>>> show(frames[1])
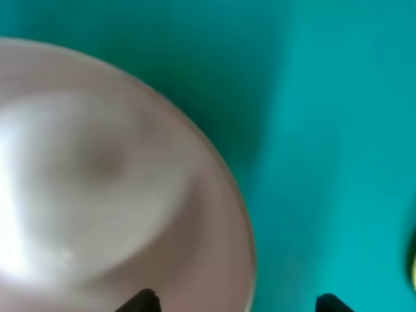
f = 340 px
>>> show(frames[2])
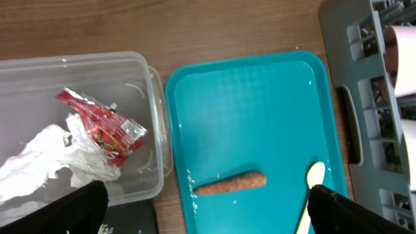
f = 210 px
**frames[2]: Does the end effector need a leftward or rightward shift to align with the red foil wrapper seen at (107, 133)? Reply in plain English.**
Relative to my fingers, the red foil wrapper seen at (107, 133) is on my left.

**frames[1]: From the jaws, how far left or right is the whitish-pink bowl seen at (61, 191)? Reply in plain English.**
Measured left/right from the fingertips, the whitish-pink bowl seen at (61, 191) sits 67 mm to the left.

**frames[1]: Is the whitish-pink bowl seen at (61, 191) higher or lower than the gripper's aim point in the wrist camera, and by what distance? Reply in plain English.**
In the eye-in-hand camera, the up/down gap between the gripper's aim and the whitish-pink bowl seen at (61, 191) is 15 mm up.

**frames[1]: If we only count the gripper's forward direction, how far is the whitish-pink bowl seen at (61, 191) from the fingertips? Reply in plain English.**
The remaining forward travel before the fingers are even with the whitish-pink bowl seen at (61, 191) is 43 mm.

